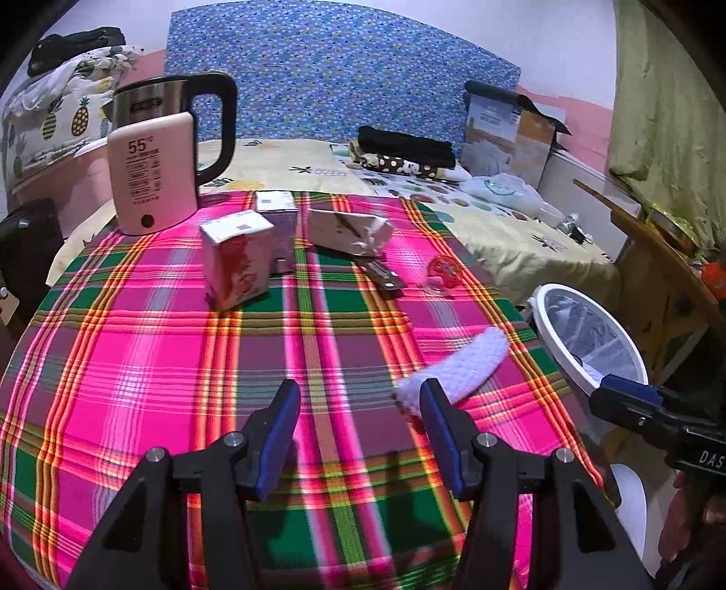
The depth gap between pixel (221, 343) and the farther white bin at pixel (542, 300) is 12.6 cm.
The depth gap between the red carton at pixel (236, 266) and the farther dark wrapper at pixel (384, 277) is 7.1 cm.
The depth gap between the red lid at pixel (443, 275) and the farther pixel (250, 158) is 61.6 cm.
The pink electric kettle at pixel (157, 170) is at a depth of 25.2 cm.
